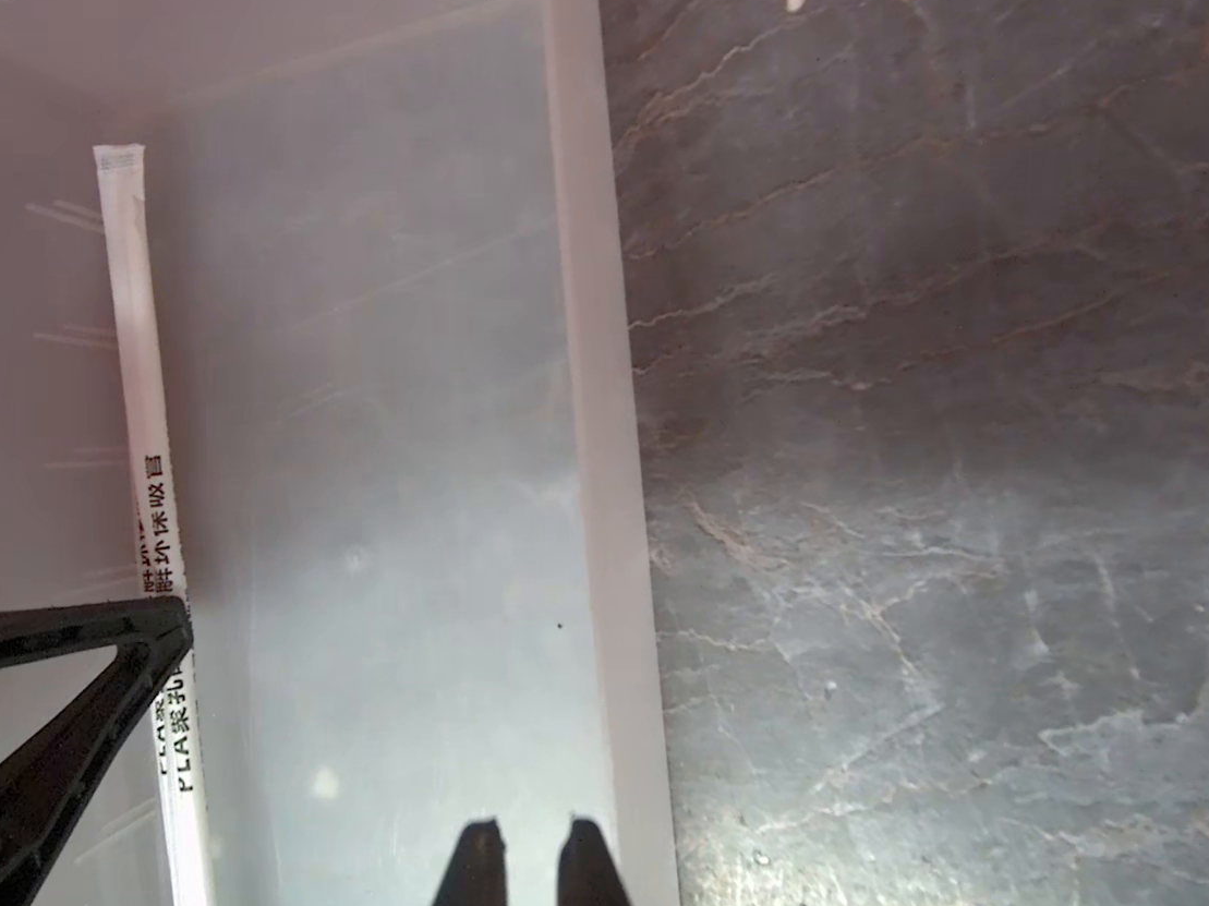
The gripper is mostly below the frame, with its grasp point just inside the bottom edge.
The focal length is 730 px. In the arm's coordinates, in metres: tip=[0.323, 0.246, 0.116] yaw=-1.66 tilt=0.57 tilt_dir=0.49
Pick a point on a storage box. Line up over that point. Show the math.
Storage box: at (396, 319)
Spot straight below the gripper: (656, 668)
Gap right in the picture ≈ -0.075 m
Gap up in the picture ≈ 0.088 m
Picture right, in the arm's axes = (cos(yaw), sin(yaw)) = (cos(-1.66), sin(-1.66)) = (-0.089, -0.996)
Picture up, in the arm's axes = (-sin(yaw), cos(yaw)) = (0.996, -0.089)
Move = gap right × picture right + gap up × picture up = -0.075 × (-0.089, -0.996) + 0.088 × (0.996, -0.089) = (0.094, 0.067) m
Goal = tip + move = (0.323, 0.246) + (0.094, 0.067) = (0.417, 0.313) m
Distance to move = √(0.094² + 0.067²) = 0.115 m
Lined up already (within 0.02 m)? 0.115 ≥ 0.02, so no
